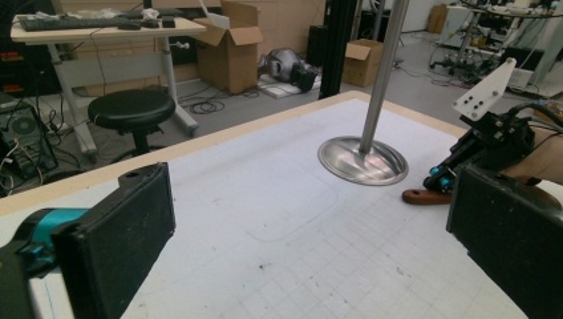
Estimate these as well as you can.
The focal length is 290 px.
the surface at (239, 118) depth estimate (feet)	6.8
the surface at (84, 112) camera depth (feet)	5.9
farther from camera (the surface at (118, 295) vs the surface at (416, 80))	surface at (416, 80)
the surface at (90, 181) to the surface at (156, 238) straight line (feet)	1.3
